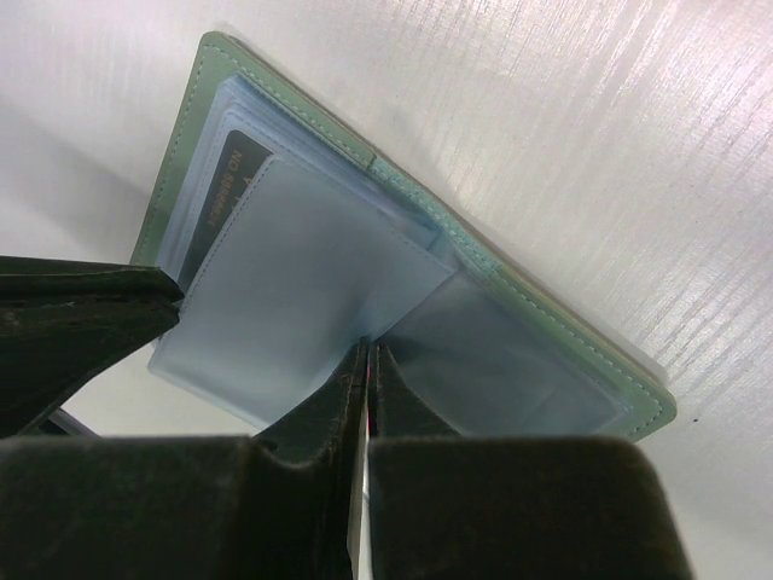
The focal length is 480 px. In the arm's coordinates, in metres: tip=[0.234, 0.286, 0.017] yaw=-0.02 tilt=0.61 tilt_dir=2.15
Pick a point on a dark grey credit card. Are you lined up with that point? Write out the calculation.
Dark grey credit card: at (243, 156)
Spot straight below the gripper: (376, 348)
Offset right in the picture: about -0.031 m
Offset up in the picture: about 0.060 m
Picture right, in the arm's axes = (cos(yaw), sin(yaw)) = (cos(-0.02), sin(-0.02)) = (1.000, -0.020)
Picture up, in the arm's axes = (-sin(yaw), cos(yaw)) = (0.020, 1.000)
Move = offset right * picture right + offset up * picture up = -0.031 * (1.000, -0.020) + 0.060 * (0.020, 1.000) = (-0.030, 0.061) m
Target = tip + move = (0.234, 0.286) + (-0.030, 0.061) = (0.204, 0.347) m
Distance to move = sqrt((-0.030)^2 + 0.061^2) = 0.068 m
Lined up (within 0.02 m)? 0.068 >= 0.02, so no
